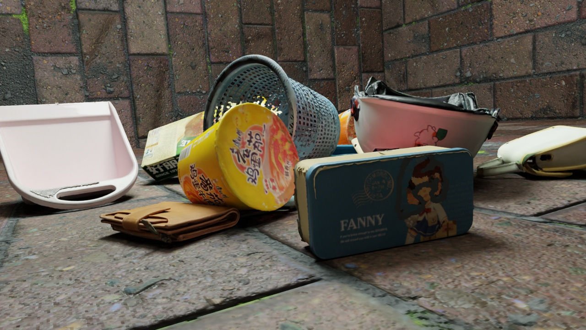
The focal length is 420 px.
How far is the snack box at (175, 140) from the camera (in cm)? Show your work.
Endpoints: (201, 112), (159, 181)
Real size ≈ 17.8 cm
Size in the image = √((201 − 159)² + (181 − 112)²) = 81 px
Depth = focal length × real size ÷ size in the image = 420 × 17.8 ÷ 81 = 92.3 cm
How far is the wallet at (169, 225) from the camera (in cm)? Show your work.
Endpoints: (100, 221), (238, 221)
Real size ≈ 16.2 cm
Size in the image = 238 − 100 = 138 px
Depth = focal length × real size ÷ size in the image = 420 × 16.2 ÷ 138 = 49.3 cm
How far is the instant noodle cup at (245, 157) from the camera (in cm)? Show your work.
Endpoints: (179, 158), (298, 158)
Real size ≈ 15.8 cm
Size in the image = 298 − 179 = 119 px
Depth = focal length × real size ÷ size in the image = 420 × 15.8 ÷ 119 = 55.8 cm
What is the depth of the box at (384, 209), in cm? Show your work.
Endpoints: (297, 212), (472, 189)
Real size ≈ 16.8 cm
Size in the image = √((472 − 297)² + (212 − 189)²) = 177 px
Depth = focal length × real size ÷ size in the image = 420 × 16.8 ÷ 177 = 39.9 cm
